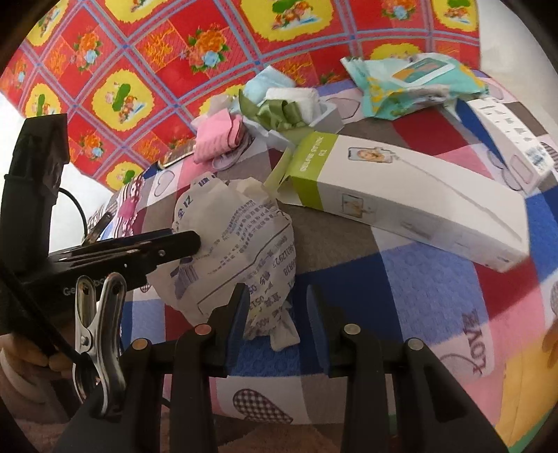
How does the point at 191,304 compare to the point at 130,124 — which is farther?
the point at 130,124

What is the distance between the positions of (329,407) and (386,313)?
7.9 cm

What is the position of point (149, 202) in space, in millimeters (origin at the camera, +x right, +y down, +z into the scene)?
(-217, -53, 308)

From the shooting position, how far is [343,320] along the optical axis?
0.084 meters

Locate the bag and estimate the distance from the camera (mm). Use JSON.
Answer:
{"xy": [237, 244], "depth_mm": 146}

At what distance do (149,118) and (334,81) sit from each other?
311 millimetres

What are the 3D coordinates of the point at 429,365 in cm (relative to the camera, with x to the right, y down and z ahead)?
(5.3, 4.7, 5.2)

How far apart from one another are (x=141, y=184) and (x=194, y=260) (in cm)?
31.0

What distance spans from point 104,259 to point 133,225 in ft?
0.914

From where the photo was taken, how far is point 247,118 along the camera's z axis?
9.59 inches

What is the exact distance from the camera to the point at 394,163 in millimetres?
127

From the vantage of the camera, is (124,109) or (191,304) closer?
(191,304)

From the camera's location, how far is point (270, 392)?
0.422 ft

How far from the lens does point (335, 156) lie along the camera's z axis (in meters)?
0.146

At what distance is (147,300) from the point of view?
0.220m

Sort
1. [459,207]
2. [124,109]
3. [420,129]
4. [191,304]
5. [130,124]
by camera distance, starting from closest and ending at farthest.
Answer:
1. [459,207]
2. [191,304]
3. [420,129]
4. [124,109]
5. [130,124]

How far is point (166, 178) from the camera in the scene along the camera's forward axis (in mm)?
317

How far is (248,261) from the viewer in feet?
0.464
